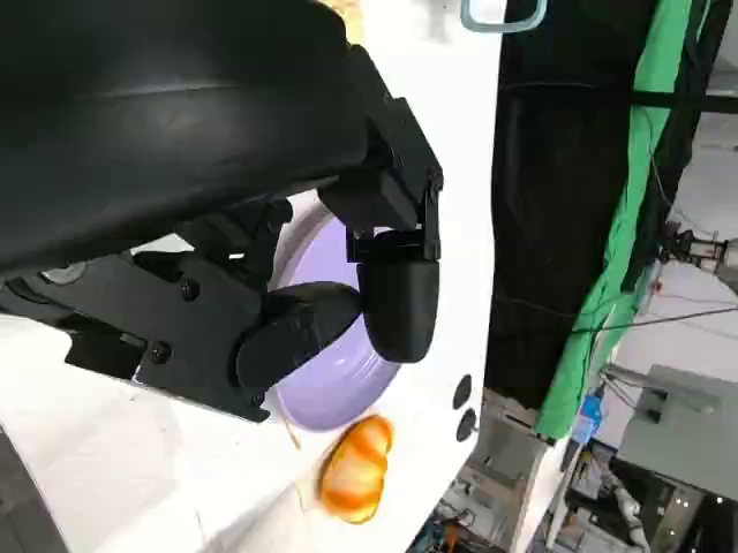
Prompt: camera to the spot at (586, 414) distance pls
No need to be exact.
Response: Around 1255 mm

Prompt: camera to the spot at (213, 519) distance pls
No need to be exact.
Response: Around 324 mm

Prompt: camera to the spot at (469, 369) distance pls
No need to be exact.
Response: Around 682 mm

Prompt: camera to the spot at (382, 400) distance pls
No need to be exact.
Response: Around 485 mm

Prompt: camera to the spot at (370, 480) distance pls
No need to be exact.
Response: Around 424 mm

